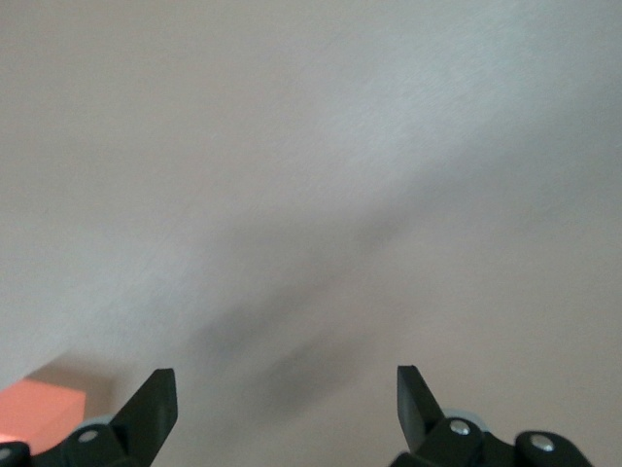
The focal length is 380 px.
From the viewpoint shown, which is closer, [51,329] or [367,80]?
[367,80]

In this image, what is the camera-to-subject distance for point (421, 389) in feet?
0.419

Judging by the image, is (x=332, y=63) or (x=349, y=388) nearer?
(x=332, y=63)

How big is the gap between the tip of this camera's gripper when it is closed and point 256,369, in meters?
0.159

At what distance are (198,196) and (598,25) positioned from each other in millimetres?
311

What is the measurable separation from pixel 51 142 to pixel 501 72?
0.347 metres

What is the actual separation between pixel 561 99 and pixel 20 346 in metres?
0.475

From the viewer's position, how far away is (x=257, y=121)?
0.932 feet

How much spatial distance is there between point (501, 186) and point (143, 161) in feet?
0.901

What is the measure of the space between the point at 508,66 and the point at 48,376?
1.467ft

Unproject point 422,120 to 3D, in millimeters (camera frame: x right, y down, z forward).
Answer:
(80, -84, 276)

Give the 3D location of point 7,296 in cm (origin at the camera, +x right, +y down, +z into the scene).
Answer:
(-26.0, 5.2, 31.7)

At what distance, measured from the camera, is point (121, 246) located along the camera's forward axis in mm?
304

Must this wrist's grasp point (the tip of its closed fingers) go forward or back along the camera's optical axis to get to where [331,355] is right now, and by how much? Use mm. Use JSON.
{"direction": "forward", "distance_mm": 140}

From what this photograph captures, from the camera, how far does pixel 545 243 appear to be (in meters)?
0.281

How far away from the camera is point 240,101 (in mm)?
283

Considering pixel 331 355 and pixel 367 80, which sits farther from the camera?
pixel 331 355

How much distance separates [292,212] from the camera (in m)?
0.291

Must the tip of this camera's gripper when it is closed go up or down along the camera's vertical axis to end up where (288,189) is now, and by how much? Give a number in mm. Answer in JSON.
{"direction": "up", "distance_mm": 95}

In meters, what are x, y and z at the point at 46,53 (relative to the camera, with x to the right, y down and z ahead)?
(-0.206, -0.140, 0.287)

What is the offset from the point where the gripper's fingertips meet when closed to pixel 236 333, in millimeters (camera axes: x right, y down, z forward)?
(-52, 20, 143)

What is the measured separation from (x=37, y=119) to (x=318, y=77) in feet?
0.734

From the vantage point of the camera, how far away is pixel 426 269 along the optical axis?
28.9 cm

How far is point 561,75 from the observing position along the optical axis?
265mm

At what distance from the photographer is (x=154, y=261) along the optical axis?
11.98 inches
